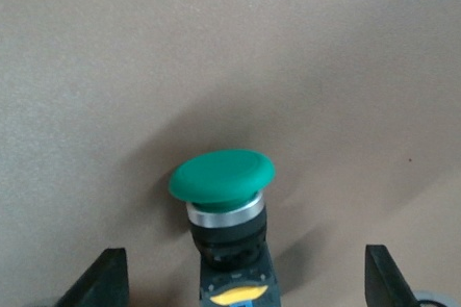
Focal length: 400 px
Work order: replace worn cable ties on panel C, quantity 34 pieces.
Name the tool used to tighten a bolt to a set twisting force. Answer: A torque wrench
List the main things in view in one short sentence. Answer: A green-topped push button and two black gripper fingers are in view over a plain beige surface.
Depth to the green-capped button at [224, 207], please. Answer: Roughly 139 millimeters
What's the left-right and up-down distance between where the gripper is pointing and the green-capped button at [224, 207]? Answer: Left 7 millimeters, up 28 millimeters
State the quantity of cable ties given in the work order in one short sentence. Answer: The work order gives a quantity of 34 pieces.
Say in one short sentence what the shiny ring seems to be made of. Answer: The ring seems to be made of metal, or plastic with a metallic finish.
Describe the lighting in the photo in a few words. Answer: Dim, with soft shadows
